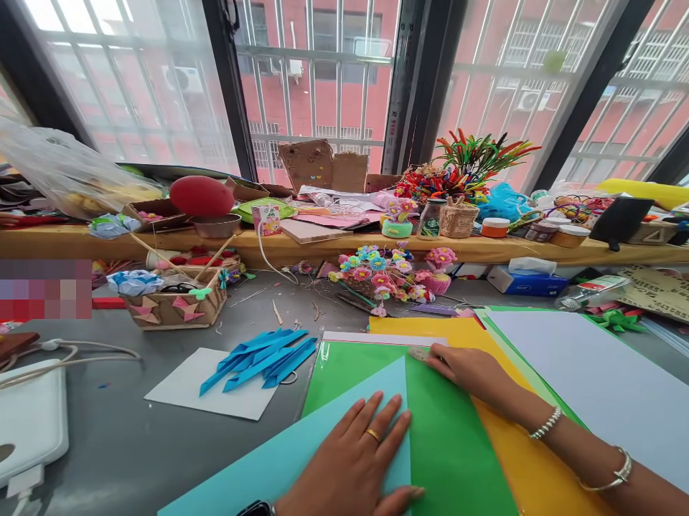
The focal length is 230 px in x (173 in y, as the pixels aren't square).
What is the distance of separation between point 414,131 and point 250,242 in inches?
35.12

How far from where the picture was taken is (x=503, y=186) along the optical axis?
0.655m

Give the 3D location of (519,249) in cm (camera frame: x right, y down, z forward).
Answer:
(42.0, -2.6, 51.2)

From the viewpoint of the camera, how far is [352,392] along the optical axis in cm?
29.4

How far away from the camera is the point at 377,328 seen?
401mm

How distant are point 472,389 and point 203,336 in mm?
395

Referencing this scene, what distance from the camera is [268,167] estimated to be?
1.102 metres

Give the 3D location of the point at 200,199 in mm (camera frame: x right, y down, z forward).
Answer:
(-297, -161, 493)

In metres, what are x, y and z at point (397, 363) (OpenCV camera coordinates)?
(0.080, 0.209, 0.336)

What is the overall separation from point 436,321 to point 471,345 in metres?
0.072

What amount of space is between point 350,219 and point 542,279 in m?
0.528

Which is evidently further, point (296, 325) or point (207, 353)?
point (296, 325)

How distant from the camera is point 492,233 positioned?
1.842ft

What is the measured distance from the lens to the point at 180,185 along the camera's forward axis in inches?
18.92

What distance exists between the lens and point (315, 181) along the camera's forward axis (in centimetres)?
103.5

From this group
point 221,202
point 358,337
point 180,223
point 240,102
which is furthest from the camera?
point 240,102

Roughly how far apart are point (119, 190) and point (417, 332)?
806mm

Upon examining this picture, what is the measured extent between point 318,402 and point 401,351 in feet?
0.485

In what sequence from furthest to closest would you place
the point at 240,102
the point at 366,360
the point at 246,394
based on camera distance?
1. the point at 240,102
2. the point at 366,360
3. the point at 246,394

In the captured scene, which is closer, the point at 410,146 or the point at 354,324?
the point at 354,324

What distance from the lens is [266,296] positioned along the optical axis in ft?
1.631

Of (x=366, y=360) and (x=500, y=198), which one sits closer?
(x=366, y=360)

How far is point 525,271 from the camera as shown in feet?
1.731
